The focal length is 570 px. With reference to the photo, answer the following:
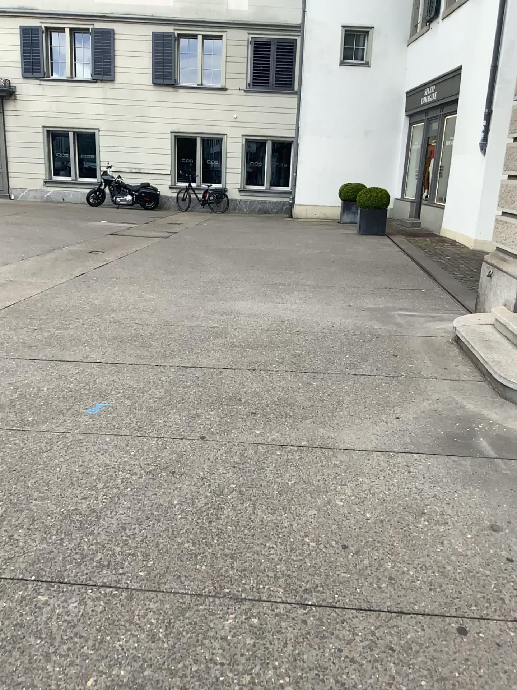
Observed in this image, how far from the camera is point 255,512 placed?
2.39 metres

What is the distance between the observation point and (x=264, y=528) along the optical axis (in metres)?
2.29

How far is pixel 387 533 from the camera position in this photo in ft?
7.44

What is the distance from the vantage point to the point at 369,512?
2408 millimetres

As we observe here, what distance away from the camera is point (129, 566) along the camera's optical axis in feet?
6.72

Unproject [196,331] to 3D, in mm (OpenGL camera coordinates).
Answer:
(-527, 51, -4953)

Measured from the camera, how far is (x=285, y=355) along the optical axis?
4.37 metres

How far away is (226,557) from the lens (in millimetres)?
2107

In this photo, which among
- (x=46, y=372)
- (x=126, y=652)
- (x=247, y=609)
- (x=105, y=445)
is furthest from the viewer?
(x=46, y=372)

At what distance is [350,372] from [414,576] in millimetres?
2099

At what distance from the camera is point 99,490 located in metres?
2.51

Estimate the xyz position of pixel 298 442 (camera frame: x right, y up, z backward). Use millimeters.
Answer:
(219, -552, -3020)

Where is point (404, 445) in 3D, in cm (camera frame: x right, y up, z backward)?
(77, -57, -302)

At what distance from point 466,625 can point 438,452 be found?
47.0 inches

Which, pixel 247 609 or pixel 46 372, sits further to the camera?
pixel 46 372

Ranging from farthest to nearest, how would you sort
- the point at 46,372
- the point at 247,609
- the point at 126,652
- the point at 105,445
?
the point at 46,372 → the point at 105,445 → the point at 247,609 → the point at 126,652

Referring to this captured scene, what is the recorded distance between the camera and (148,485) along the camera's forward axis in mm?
2566

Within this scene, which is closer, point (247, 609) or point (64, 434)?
point (247, 609)

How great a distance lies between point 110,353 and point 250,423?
1588 millimetres

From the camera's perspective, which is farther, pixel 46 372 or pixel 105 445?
pixel 46 372

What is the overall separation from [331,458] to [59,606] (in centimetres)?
146

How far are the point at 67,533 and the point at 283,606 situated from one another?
2.93 feet

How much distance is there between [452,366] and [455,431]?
1078 millimetres
